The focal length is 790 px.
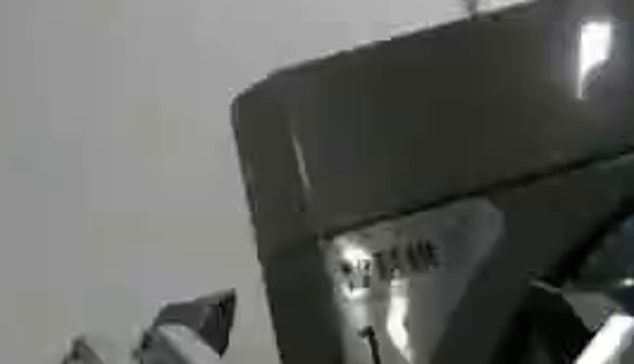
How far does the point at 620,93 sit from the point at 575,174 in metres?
0.069

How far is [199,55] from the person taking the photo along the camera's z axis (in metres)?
1.468

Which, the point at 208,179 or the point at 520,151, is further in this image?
the point at 208,179

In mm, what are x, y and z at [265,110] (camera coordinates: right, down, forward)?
(-36, -52, 569)

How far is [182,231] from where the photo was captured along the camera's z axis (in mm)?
1358

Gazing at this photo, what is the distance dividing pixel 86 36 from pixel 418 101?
1.101 meters

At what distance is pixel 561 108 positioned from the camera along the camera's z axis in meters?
0.523

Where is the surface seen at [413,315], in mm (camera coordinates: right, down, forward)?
(61, 82, 495)

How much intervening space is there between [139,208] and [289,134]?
0.872 meters

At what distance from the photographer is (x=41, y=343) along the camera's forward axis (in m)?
1.306

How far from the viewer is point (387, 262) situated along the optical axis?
0.509m

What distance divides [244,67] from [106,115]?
0.264 meters

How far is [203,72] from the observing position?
1.457 meters

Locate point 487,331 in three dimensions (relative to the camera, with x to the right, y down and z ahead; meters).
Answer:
(0.104, 0.091, 0.484)

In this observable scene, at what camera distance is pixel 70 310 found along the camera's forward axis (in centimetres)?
132.1

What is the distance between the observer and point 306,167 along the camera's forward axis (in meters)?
0.541

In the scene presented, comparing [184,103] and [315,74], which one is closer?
[315,74]

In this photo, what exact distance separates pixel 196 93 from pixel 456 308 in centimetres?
102.8

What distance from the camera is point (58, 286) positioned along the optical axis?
52.59 inches

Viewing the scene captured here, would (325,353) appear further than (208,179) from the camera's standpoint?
No

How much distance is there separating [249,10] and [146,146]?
1.072 feet
